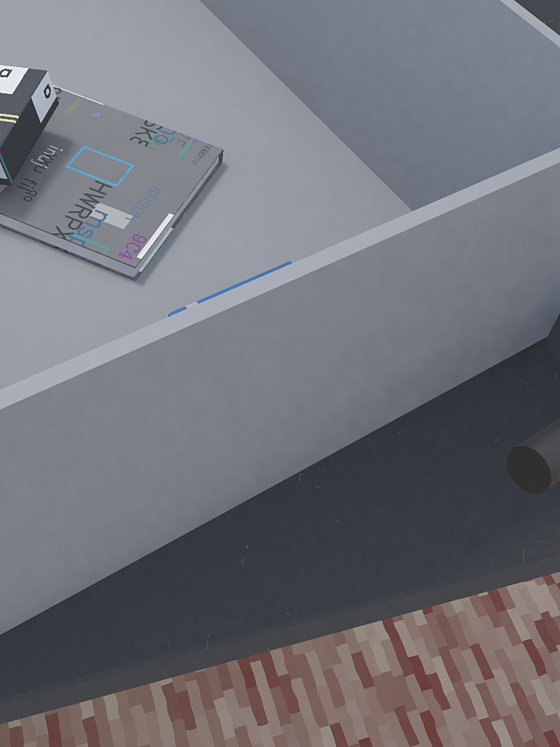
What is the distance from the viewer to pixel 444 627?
1.420 meters

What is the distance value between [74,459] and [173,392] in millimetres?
47

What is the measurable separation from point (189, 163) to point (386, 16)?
0.512 feet

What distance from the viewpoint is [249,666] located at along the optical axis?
1352mm

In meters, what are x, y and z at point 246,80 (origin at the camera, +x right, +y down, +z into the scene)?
(-0.025, -0.218, 0.723)

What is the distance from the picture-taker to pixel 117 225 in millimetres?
600

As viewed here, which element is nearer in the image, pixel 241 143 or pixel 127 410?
pixel 127 410

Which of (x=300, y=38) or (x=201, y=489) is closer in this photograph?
(x=201, y=489)

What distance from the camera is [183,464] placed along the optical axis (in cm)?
43.8

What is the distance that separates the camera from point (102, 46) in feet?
2.388

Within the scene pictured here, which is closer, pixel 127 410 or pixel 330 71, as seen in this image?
pixel 127 410

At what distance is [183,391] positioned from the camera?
391mm

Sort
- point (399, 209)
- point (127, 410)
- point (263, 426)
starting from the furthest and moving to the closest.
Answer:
point (399, 209)
point (263, 426)
point (127, 410)

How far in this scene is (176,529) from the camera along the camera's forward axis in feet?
1.593

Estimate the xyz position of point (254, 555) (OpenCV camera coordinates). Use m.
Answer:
(-0.013, 0.093, 0.493)

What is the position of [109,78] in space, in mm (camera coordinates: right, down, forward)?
(-125, -215, 706)

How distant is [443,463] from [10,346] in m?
0.253

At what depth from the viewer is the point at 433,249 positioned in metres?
0.431

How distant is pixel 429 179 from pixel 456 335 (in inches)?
6.04

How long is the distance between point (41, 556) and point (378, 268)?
19.2cm

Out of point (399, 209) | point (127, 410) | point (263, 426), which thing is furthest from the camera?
point (399, 209)

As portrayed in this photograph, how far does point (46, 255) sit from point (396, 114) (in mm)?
242

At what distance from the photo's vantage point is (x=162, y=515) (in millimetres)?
464
